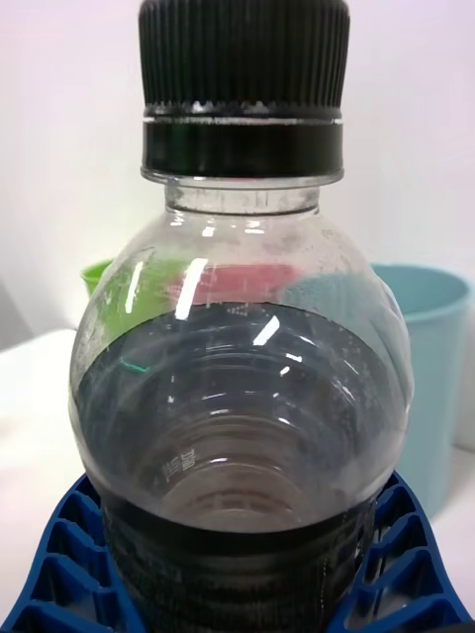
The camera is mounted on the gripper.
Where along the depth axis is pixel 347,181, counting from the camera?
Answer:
416mm
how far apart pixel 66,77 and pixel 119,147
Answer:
158mm
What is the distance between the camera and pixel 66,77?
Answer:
642mm
